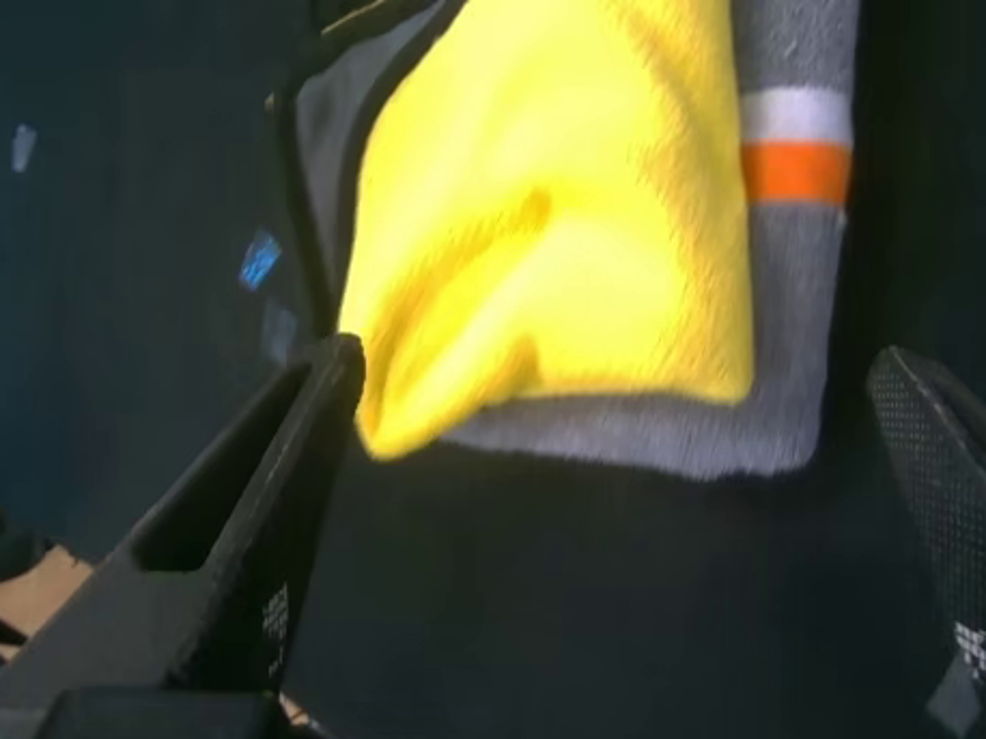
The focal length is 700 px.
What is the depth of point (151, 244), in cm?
37.7
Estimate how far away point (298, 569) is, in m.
0.10
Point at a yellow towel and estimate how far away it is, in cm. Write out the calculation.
Pixel: (550, 270)
Endpoints: (356, 233), (744, 206)
Apparent span = sqrt((744 - 356)^2 + (233 - 206)^2) = 389 px
Physical span: about 11.6 cm
Distance from the camera = focal length * physical span / apparent span = 700 * 11.6 / 389 = 20.9 cm
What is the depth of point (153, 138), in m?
0.37
